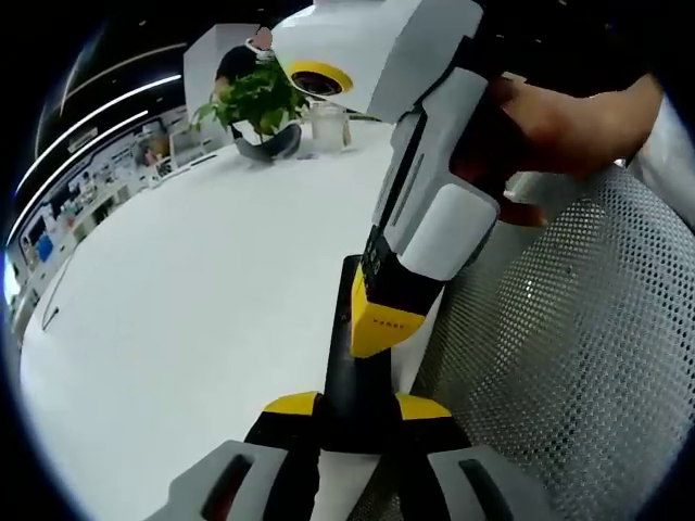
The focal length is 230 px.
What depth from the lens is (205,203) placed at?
344 millimetres

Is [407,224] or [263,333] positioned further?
[263,333]

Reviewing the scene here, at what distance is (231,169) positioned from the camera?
19.41 inches

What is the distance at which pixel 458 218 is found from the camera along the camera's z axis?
0.063 meters

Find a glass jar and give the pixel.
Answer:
(327, 125)

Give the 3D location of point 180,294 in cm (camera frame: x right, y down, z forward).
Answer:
(-18.5, 1.7, 18.5)

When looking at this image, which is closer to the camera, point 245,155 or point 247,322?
point 247,322

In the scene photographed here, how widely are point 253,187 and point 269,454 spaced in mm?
432

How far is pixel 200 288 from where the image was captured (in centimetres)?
19.2

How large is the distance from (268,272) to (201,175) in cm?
57.0

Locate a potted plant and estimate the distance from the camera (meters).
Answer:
(257, 103), 0.415 meters

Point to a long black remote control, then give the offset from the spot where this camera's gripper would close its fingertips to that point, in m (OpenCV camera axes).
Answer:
(359, 396), offset (0.003, 0.010, -0.018)

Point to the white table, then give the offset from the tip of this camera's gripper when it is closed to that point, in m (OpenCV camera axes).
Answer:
(196, 293), offset (-0.160, -0.035, 0.062)

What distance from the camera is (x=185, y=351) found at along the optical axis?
0.141 meters

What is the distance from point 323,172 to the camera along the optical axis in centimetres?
41.1

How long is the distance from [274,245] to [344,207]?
111 mm

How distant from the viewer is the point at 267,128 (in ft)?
1.597

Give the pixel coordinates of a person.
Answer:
(240, 60)

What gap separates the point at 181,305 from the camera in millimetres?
175

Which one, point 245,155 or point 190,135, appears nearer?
point 245,155

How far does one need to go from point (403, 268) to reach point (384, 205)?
0.155ft

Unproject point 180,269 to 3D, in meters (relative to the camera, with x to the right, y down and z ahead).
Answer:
(-0.213, -0.010, 0.213)
